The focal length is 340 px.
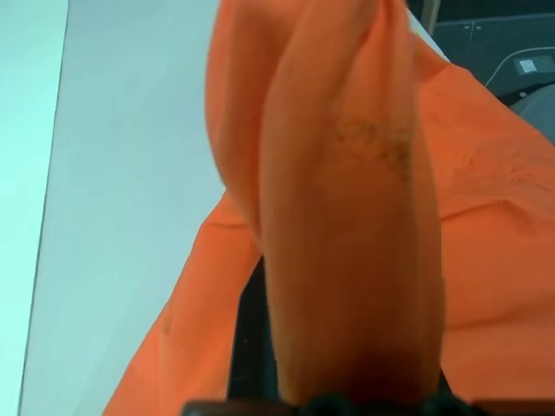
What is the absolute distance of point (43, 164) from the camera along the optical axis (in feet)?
1.045

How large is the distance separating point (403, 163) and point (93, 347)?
23.6cm

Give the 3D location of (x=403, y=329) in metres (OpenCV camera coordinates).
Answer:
(0.029, 0.026, 0.075)

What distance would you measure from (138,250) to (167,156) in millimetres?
91

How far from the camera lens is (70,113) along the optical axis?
14.14 inches

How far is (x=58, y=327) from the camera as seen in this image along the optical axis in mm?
237

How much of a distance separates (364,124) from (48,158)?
34.2cm

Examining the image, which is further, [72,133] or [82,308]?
[72,133]

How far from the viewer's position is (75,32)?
445 mm

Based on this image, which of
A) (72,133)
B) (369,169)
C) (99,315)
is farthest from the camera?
(72,133)

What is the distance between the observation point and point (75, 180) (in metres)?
0.305

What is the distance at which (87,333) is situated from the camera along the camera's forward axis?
0.233 meters

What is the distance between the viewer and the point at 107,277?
0.823 feet

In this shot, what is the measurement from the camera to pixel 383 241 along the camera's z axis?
75mm

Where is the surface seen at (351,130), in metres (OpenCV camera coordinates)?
(0.017, -0.018, 0.076)

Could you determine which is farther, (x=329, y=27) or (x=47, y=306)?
(x=47, y=306)

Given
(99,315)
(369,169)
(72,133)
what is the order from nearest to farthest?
(369,169), (99,315), (72,133)

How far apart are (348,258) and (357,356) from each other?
21 mm

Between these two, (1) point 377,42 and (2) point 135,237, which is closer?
(1) point 377,42

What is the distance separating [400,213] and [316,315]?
0.096 feet

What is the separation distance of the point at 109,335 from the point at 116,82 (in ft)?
0.915

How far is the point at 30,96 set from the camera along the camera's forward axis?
38.3cm

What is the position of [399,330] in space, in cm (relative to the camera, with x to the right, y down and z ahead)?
(2.8, 2.6, 7.5)
